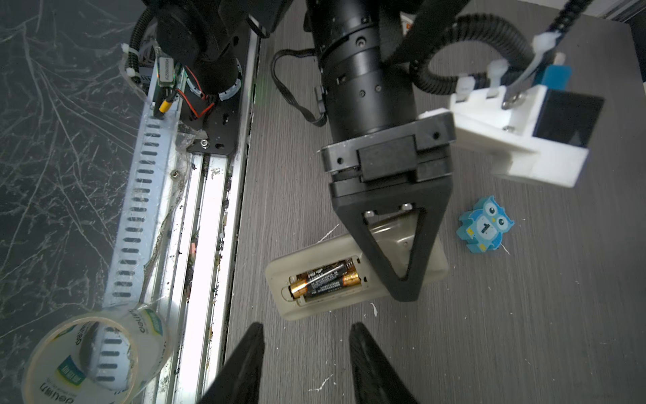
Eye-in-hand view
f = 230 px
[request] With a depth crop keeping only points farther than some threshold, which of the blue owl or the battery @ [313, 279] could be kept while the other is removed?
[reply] the blue owl
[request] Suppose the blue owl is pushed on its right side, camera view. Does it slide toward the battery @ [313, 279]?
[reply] yes
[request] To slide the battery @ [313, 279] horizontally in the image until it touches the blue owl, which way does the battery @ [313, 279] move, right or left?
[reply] right
